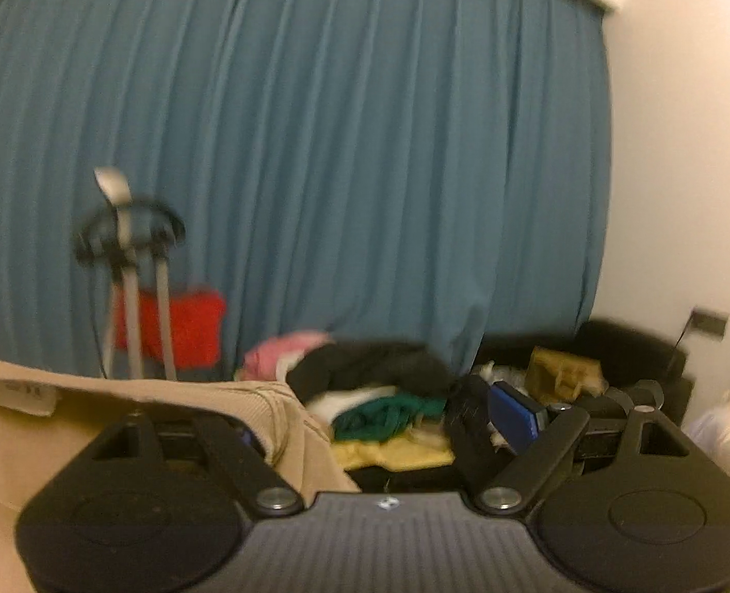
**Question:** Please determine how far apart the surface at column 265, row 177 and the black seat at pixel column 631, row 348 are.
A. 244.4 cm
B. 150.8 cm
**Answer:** B

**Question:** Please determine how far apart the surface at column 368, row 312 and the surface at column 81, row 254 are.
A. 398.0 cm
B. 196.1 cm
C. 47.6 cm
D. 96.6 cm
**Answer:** D

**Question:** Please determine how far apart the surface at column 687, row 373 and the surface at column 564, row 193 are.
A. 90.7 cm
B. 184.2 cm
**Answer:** A

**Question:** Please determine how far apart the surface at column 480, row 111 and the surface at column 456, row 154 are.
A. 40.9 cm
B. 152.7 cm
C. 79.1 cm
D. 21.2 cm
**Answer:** D

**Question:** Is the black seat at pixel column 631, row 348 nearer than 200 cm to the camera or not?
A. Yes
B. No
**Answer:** A

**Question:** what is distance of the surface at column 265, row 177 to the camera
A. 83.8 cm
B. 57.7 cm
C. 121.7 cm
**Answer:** C

